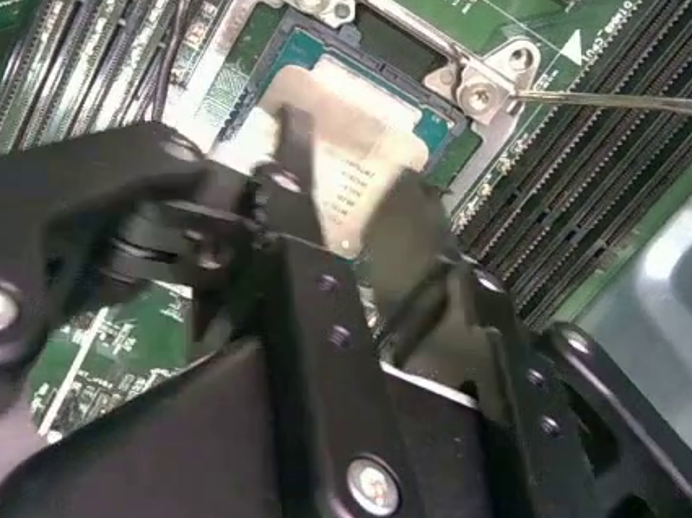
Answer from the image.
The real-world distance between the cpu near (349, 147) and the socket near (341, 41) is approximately 1.0 inches.
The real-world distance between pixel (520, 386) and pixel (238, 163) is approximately 3.6 inches.
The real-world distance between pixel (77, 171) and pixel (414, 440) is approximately 2.3 inches.
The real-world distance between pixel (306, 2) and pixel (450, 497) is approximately 4.4 inches.
